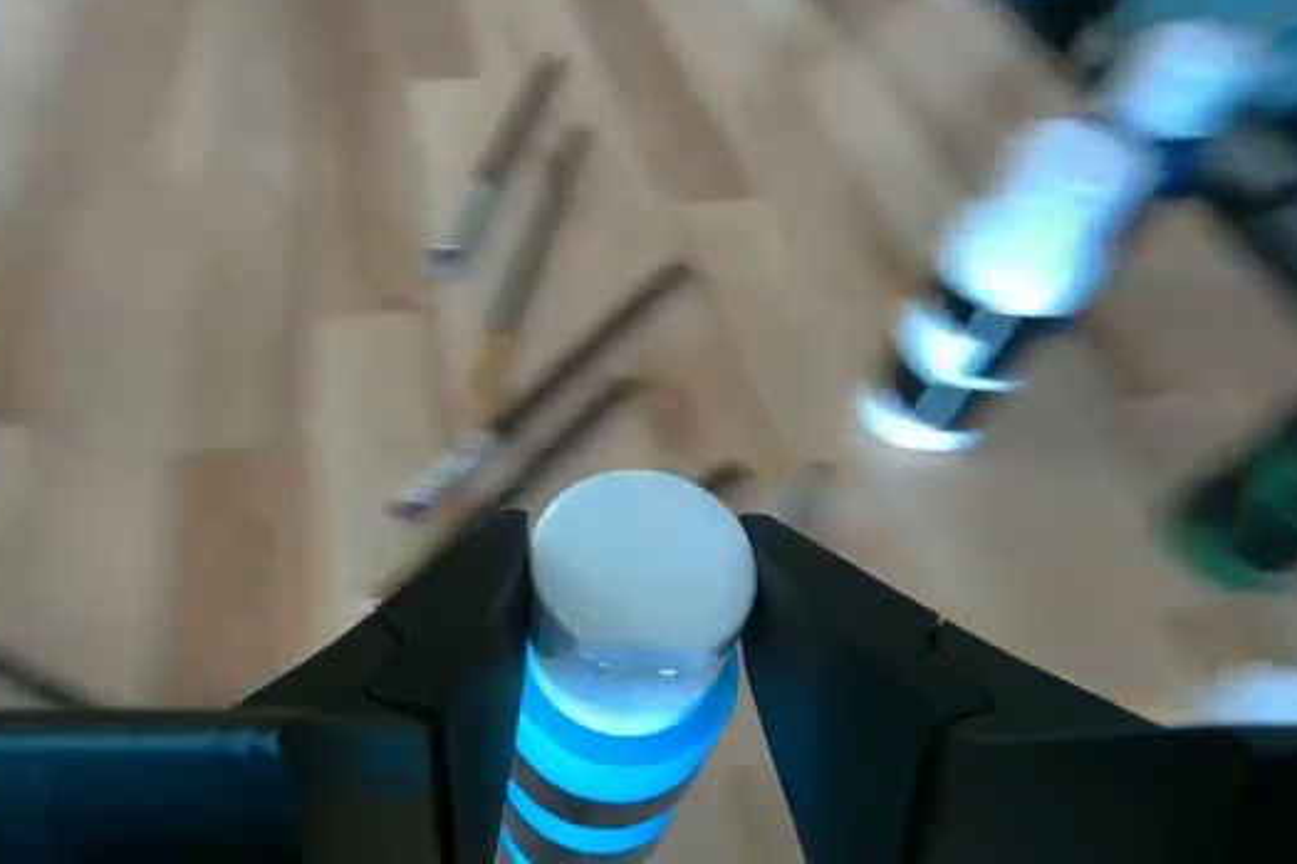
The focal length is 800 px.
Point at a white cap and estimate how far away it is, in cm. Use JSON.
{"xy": [1184, 82], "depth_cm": 21.6}
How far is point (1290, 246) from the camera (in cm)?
32.5
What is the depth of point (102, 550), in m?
0.217
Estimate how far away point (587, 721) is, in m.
0.100
